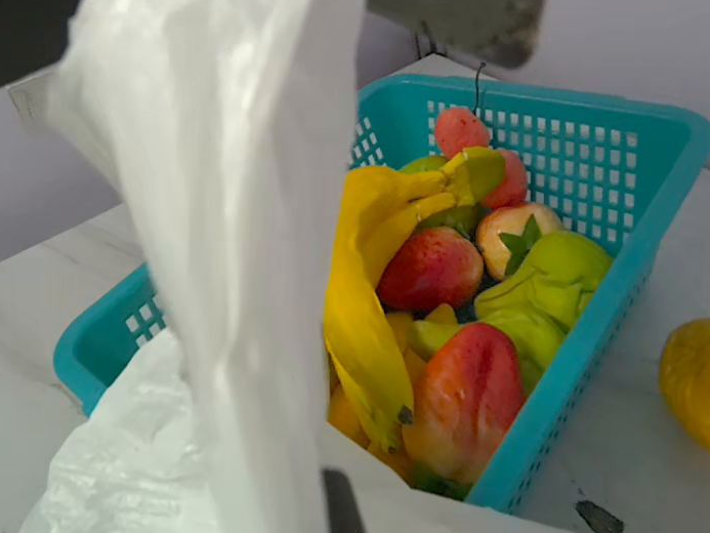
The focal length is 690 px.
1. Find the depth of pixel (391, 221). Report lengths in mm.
Somewhere near 477 millimetres.
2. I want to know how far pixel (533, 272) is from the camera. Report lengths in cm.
Maybe 44.5 centimetres.
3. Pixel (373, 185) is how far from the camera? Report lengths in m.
Estimated at 0.460 metres.
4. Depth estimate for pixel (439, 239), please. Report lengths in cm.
Looks like 48.8 centimetres.
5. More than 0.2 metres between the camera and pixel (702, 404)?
yes
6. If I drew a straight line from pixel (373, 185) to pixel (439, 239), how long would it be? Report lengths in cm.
Straight line: 6.2 centimetres.
